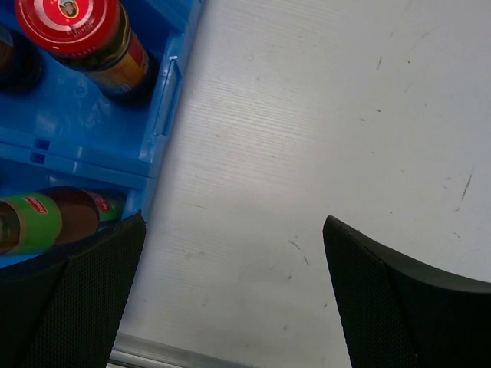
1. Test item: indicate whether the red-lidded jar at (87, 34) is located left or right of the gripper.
left
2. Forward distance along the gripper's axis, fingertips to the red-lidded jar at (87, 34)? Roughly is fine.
approximately 0.12 m
